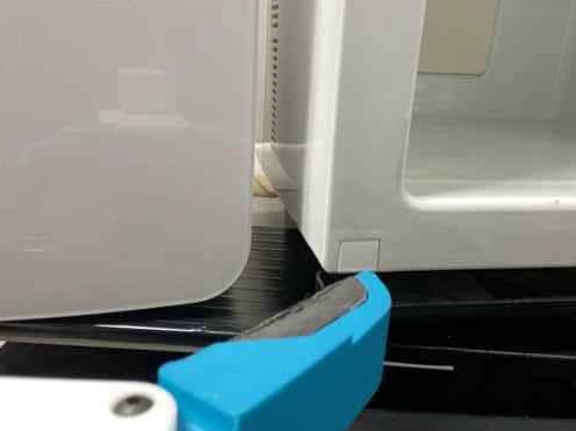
Would you say pixel x=423, y=314 or pixel x=232, y=312 is farther from the camera?
A: pixel x=423, y=314
B: pixel x=232, y=312
B
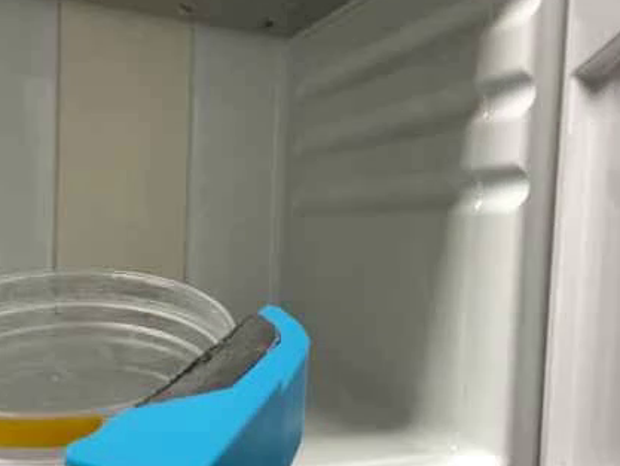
Would you say pixel x=369, y=401 or pixel x=216, y=173 is farther from the camera?
A: pixel x=369, y=401
B: pixel x=216, y=173
B
